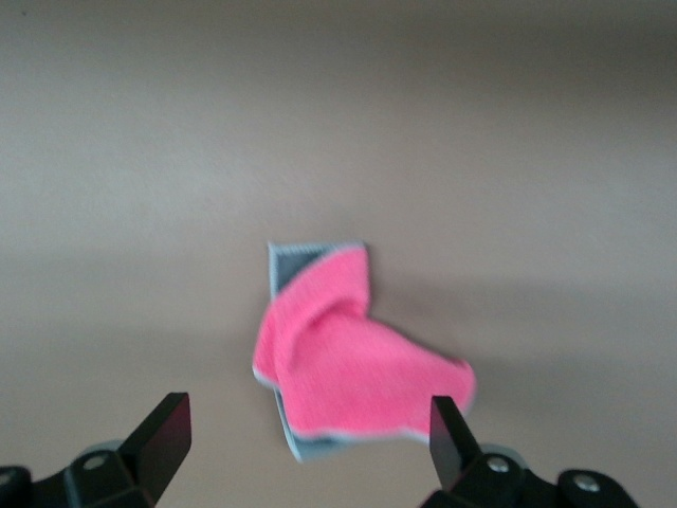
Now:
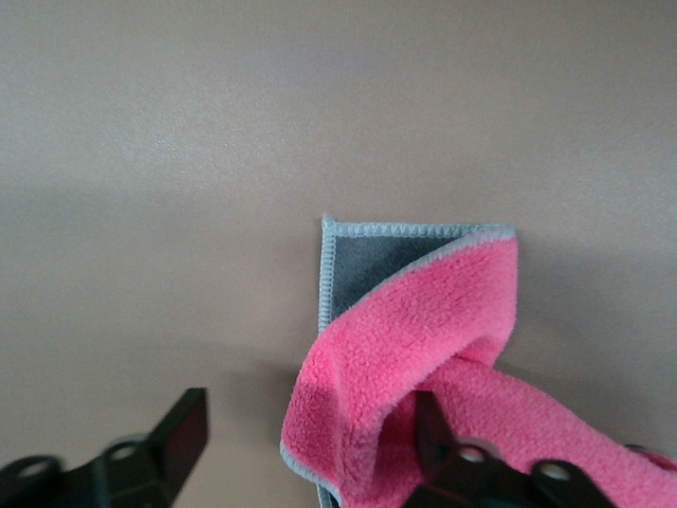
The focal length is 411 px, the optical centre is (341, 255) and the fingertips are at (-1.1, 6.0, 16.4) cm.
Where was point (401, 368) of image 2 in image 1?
[303, 312]
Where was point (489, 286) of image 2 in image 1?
[347, 272]
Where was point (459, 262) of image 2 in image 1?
[332, 261]
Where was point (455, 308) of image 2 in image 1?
[329, 283]
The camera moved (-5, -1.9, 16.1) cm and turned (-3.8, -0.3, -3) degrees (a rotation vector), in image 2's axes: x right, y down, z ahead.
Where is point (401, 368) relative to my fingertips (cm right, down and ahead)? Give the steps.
In image 1: (303, 312)
Lens distortion: small
Corrected for the turn = (303, 312) rotated by (3.8, 0.3, 3) degrees = (303, 282)
Parallax in x = 303 - 401 = -98 px
Pixels from centre = 303 - 341 = -38 px
Depth = (focal length * move right - pixels from centre * move ahead) / parallax = (411 * (-5) - (-38) * 16.1) / (-98) = (-2055 - (-611.8)) / (-98) = -1443.2 / (-98) = 14.7 cm
Right of the camera = (x - centre x) * depth / focal length = (401 - 341) * 14.7 / 411 = 2.1 cm
Down from the camera = (y - centre y) * depth / focal length = (368 - 255) * 14.7 / 411 = 4.0 cm
From the fingertips = (right, down, depth) - fingertips = (2.1, 4.0, 14.7) - (-1.1, 6.0, 16.4) = (3.2, -2.0, -1.7) cm
Between the fingers? no
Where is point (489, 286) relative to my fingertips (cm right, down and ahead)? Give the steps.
In image 1: (347, 272)
Lens distortion: small
Corrected for the turn = (347, 272) rotated by (3.8, 0.3, 3) degrees = (349, 245)
Parallax in x = 349 - 489 = -140 px
Pixels from centre = 349 - 341 = 8 px
Depth = (focal length * move right - pixels from centre * move ahead) / parallax = (411 * (-5) - 8 * 16.1) / (-140) = (-2055 - 128.8) / (-140) = -2183.8 / (-140) = 15.6 cm
Right of the camera = (x - centre x) * depth / focal length = (489 - 341) * 15.6 / 411 = 5.6 cm
Down from the camera = (y - centre y) * depth / focal length = (286 - 255) * 15.6 / 411 = 1.2 cm
From the fingertips = (right, down, depth) - fingertips = (5.6, 1.2, 15.6) - (-1.1, 6.0, 16.4) = (6.7, -4.8, -0.8) cm
Between the fingers? no
